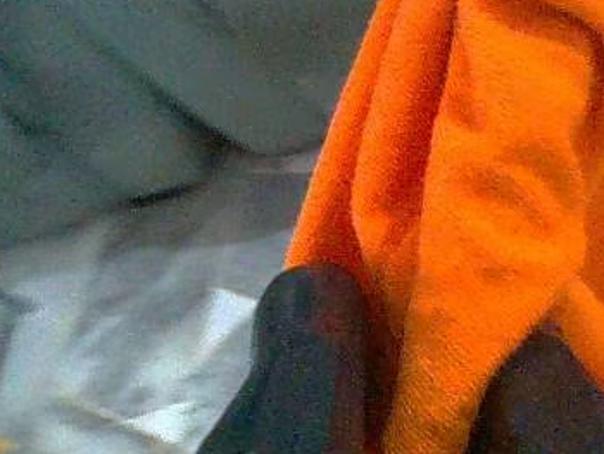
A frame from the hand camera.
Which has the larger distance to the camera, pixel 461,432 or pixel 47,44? Pixel 47,44.
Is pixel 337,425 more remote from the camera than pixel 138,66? No.
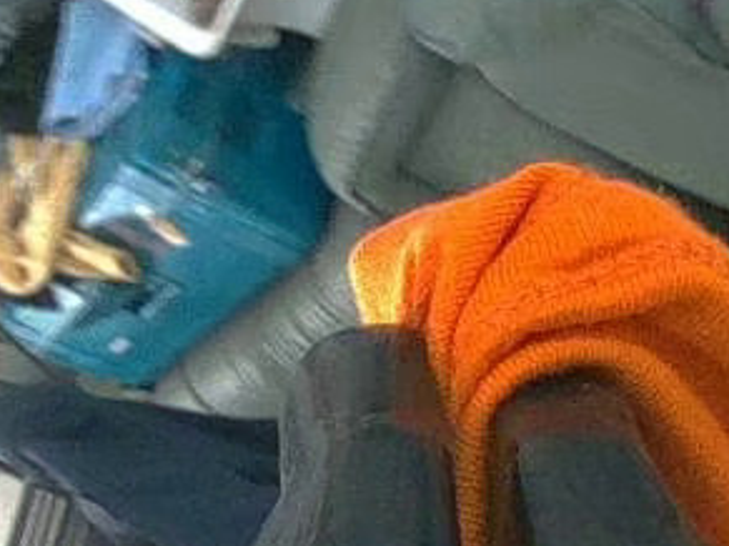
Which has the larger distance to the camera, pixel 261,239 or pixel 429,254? Pixel 261,239.
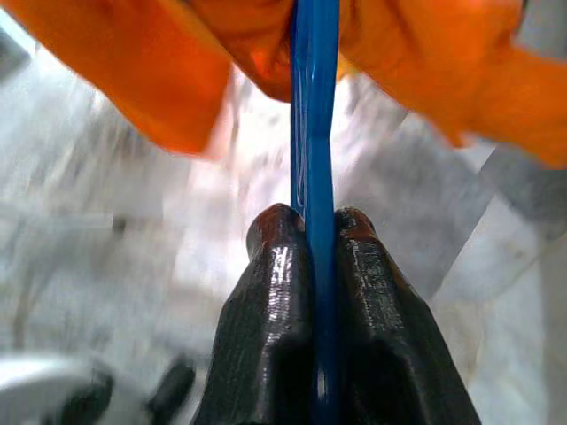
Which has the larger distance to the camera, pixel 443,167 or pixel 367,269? Pixel 443,167.
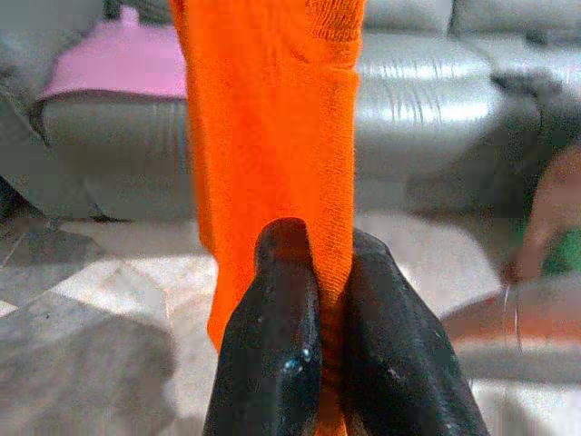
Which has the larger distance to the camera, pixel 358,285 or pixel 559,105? Pixel 559,105.
